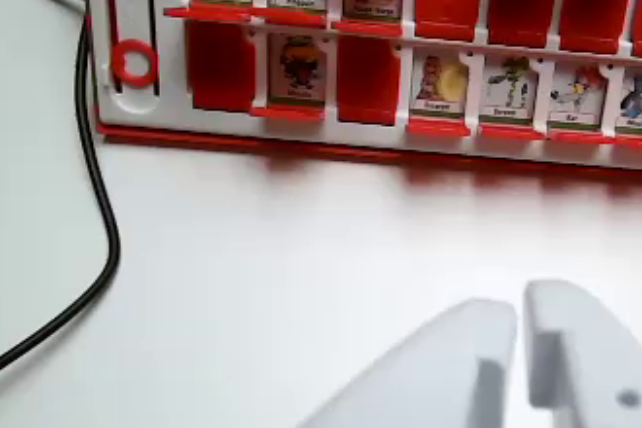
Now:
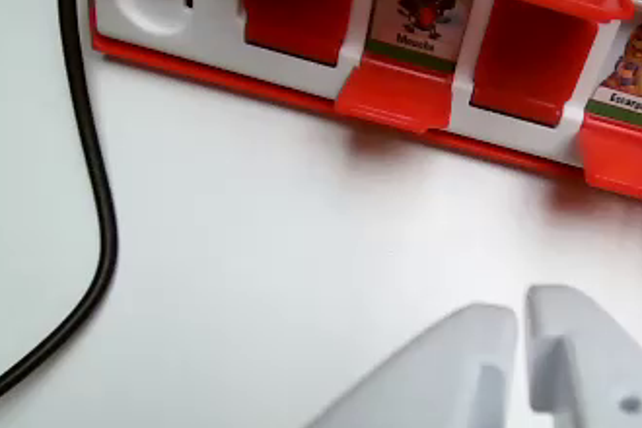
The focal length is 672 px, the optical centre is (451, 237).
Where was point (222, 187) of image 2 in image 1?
[186, 203]
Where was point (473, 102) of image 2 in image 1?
[340, 118]
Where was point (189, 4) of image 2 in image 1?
[157, 93]
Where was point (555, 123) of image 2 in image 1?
[392, 122]
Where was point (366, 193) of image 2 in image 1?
[283, 193]
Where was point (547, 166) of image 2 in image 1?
[395, 154]
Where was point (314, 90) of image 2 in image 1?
[240, 133]
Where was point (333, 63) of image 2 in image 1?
[249, 110]
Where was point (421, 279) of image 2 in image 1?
[326, 237]
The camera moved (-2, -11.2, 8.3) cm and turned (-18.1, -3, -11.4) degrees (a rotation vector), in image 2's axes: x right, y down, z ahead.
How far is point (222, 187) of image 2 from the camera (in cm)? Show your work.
Same point in image 1: (186, 203)
Lens distortion: small
Without the rotation = (186, 203) rotated by (18.1, 3, 11.4) degrees = (241, -70)
Parallax in y = -70 − 187 = -257 px
Pixels from centre = -70 − 237 = -307 px
Depth = (focal length × move down − pixels from centre × move ahead) ÷ parallax = (672 × (-11.2) − (-307) × 8.3) ÷ (-257) = (-7526.4 − (-2548.1)) ÷ (-257) = -4978.3 ÷ (-257) = 19.4 cm
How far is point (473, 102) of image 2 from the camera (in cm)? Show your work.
Same point in image 1: (340, 118)
Lens distortion: small
Without the rotation = (340, 118) rotated by (18.1, 3, 11.4) degrees = (416, -139)
Parallax in y = -139 − 102 = -241 px
Pixels from centre = -139 − 237 = -376 px
Depth = (focal length × move down − pixels from centre × move ahead) ÷ parallax = (672 × (-11.2) − (-376) × 8.3) ÷ (-241) = (-7526.4 − (-3120.8)) ÷ (-241) = -4405.6 ÷ (-241) = 18.3 cm
